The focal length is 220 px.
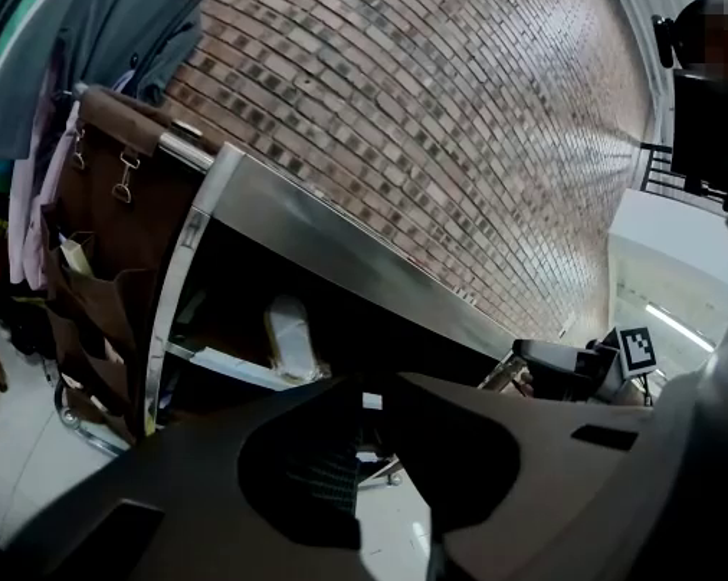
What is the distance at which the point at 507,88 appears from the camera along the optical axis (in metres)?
0.604

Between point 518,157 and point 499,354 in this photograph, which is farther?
point 518,157

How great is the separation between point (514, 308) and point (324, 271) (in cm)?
152.5

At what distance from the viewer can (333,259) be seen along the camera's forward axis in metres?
0.271

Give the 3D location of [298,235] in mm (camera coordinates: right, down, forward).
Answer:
(-77, -64, 244)

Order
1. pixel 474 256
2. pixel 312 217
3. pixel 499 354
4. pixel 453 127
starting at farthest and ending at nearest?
1. pixel 474 256
2. pixel 453 127
3. pixel 499 354
4. pixel 312 217

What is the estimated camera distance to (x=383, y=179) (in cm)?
70.6

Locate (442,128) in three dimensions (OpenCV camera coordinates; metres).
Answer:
(0.293, -0.607, 0.655)

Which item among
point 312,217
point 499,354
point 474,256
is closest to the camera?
point 312,217

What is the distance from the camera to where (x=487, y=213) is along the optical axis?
0.893m

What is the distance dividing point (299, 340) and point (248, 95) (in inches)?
28.48

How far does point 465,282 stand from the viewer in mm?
1062

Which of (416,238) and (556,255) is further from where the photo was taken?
(556,255)

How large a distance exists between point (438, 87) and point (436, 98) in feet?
0.155

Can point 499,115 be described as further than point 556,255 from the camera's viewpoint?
No

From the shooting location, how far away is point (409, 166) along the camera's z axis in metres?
0.703

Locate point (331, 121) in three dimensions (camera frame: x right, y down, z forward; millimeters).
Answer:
(-110, -535, 569)

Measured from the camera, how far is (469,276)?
105.3 cm

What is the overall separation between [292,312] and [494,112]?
1097mm

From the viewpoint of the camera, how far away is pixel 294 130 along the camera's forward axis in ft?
1.825

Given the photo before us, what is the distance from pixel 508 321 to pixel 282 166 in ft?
5.378

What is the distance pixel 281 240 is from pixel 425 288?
22.4 cm

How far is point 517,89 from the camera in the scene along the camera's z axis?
2.009ft
